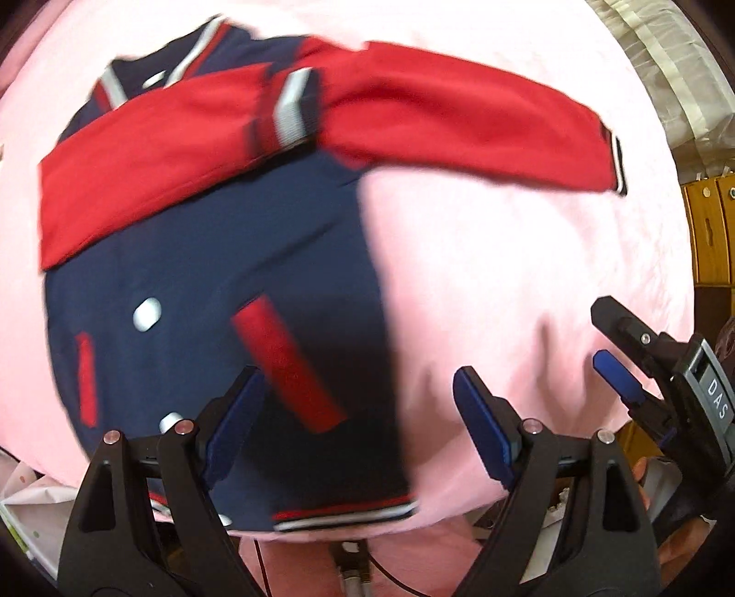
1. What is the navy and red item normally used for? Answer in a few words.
Wearing on the upper body
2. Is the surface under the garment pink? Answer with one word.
Yes
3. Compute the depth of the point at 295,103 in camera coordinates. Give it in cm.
about 13.9 centimetres
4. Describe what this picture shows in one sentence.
A navy jacket with red sleeves and striped trim lies on a pink surface, one sleeve folded across it and the other stretched out, with black gripper fingers at the bottom and right of the view.
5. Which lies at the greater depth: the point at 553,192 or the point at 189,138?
the point at 553,192
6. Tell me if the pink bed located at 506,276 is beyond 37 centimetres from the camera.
nope
